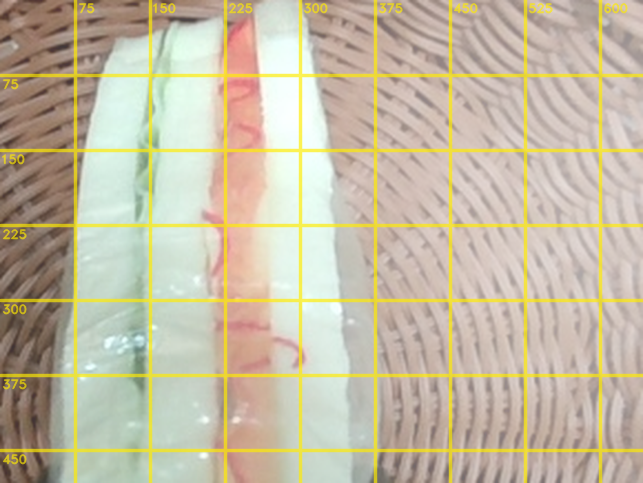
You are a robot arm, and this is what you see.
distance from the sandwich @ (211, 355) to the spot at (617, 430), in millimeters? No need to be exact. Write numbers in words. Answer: one hundred thirty-three millimetres
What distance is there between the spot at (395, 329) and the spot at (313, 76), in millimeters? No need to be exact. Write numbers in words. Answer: eighty millimetres
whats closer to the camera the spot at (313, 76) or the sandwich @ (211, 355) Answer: the sandwich @ (211, 355)
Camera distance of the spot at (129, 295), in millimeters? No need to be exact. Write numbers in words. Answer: one hundred fifty millimetres
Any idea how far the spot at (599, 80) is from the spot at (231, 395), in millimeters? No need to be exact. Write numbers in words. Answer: one hundred twelve millimetres
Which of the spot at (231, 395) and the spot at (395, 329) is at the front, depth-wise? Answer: the spot at (231, 395)
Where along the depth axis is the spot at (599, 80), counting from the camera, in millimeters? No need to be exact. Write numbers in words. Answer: one hundred ninety-five millimetres
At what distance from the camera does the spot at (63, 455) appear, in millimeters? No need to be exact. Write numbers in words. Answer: one hundred thirty-nine millimetres
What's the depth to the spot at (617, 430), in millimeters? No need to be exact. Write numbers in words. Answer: two hundred thirty-one millimetres
